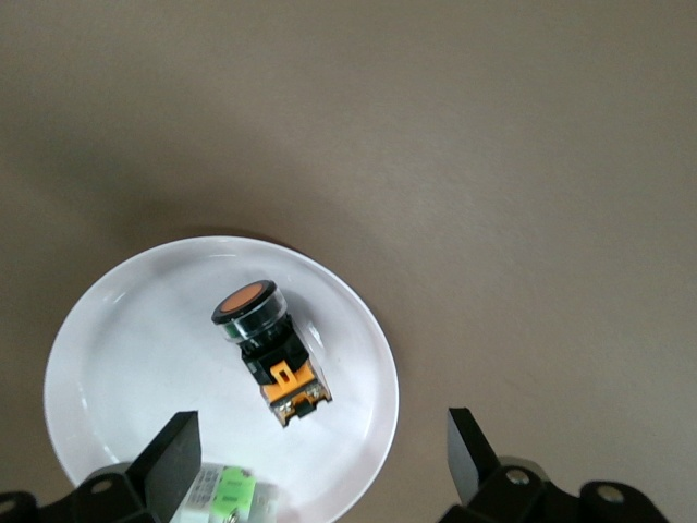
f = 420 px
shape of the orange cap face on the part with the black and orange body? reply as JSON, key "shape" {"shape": "round"}
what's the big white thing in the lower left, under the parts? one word plate
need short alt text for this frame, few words Gripper jaws near electrical components
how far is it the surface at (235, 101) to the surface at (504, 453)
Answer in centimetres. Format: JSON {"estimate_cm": 25.8}
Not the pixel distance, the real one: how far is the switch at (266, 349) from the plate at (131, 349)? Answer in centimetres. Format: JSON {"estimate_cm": 8.6}
